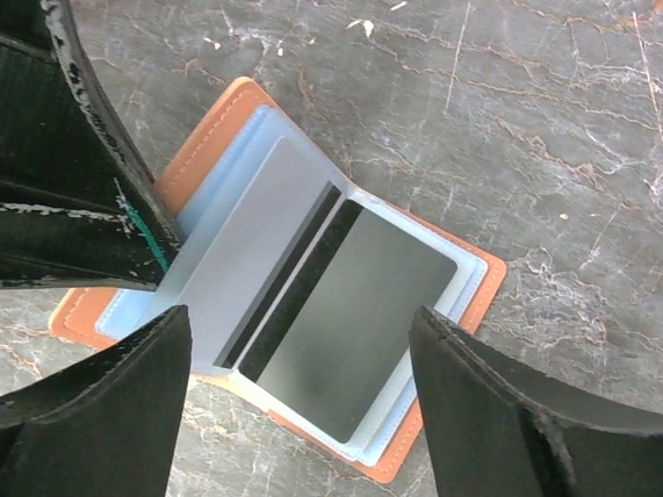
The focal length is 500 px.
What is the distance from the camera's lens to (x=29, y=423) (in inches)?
2.47

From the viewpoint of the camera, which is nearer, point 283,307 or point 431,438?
point 431,438

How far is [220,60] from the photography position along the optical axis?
0.238m

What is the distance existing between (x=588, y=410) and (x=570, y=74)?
193mm

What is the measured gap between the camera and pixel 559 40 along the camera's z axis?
0.229m

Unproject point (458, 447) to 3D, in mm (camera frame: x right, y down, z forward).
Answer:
(26, 41, 104)

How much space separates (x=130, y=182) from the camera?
0.136m

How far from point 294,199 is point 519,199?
0.100 meters

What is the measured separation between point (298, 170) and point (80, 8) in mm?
162

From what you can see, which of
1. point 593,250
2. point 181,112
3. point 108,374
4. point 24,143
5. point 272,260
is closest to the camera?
point 108,374

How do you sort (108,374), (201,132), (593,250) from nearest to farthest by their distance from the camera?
(108,374), (201,132), (593,250)

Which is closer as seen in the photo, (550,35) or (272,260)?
(272,260)

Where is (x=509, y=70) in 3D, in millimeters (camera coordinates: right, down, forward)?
(79, -79, 229)

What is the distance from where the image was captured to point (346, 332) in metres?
0.213

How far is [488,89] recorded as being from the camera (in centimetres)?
22.8

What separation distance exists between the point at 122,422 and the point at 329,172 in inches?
5.22

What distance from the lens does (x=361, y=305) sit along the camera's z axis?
215mm

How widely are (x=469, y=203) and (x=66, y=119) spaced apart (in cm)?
16.0

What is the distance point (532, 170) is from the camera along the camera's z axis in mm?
221

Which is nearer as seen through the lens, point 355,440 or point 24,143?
point 24,143

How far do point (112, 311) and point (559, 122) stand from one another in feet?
0.647

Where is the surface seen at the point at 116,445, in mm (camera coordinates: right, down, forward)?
(-39, 35, 87)

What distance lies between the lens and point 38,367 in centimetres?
22.1
